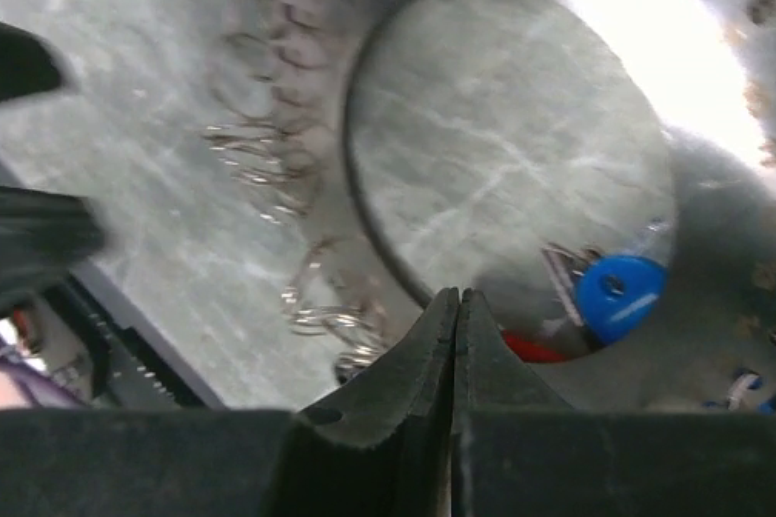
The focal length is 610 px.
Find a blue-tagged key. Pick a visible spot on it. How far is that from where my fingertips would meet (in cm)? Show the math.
Where the fingertips would meet: at (459, 303), depth ≈ 14.9 cm
Blue-tagged key: at (618, 291), depth ≈ 12.9 cm
Forward = object depth - fingertip depth = 12.9 - 14.9 = -2.0 cm
Right of the fingertips ≈ 3.4 cm
Down from the fingertips ≈ -0.5 cm
Straight-line distance = √(forward² + right² + down²) = √((-2.0)² + 3.4² + (-0.5)²) = 4.0 cm
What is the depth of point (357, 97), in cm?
15.0
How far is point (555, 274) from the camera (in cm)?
14.0
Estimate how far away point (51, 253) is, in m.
0.10
